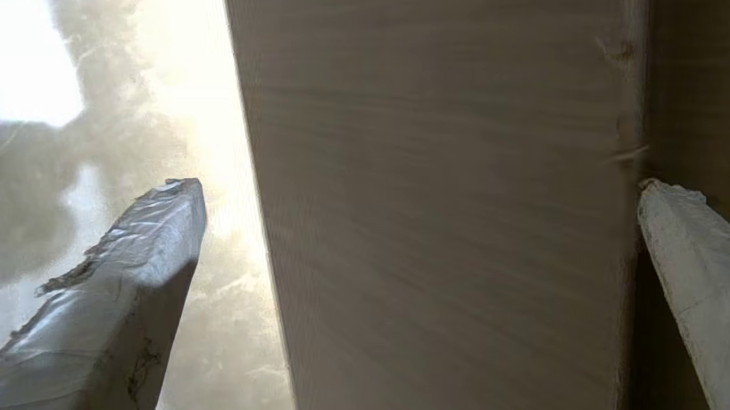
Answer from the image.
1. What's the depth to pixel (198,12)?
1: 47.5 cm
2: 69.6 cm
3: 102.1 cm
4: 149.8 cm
1
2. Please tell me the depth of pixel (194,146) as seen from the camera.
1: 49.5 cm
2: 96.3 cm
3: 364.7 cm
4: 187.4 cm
1
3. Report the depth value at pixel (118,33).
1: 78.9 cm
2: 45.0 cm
2
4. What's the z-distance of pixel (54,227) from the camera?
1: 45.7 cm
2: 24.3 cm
1
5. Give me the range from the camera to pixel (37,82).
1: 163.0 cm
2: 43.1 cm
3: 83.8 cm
2
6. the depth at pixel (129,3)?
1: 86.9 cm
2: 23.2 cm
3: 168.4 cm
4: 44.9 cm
4
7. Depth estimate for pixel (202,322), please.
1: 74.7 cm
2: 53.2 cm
2
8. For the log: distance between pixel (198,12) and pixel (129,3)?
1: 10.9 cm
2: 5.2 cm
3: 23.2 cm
2
